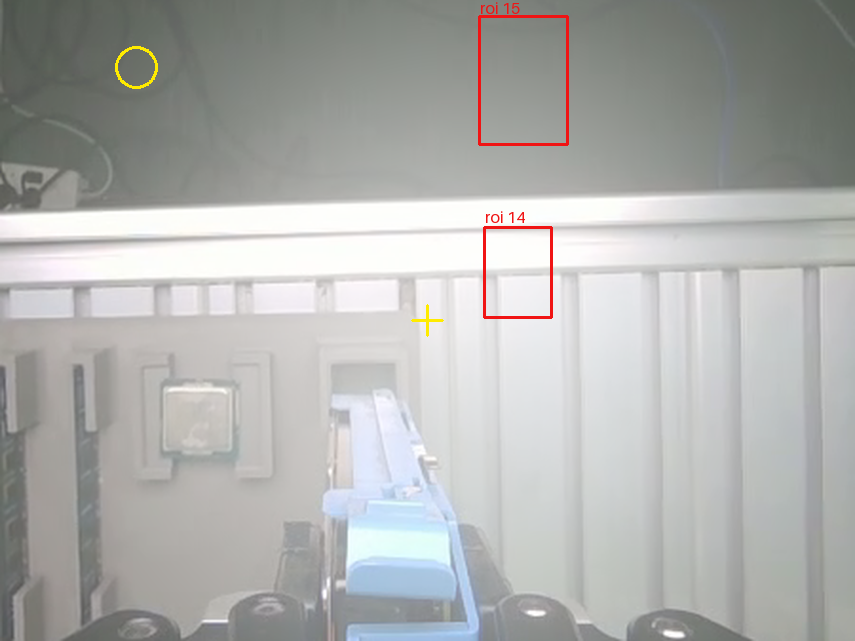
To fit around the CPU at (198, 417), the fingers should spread 3.6 cm.
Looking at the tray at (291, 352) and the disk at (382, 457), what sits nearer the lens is the disk.
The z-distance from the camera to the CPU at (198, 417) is 34.6 cm.
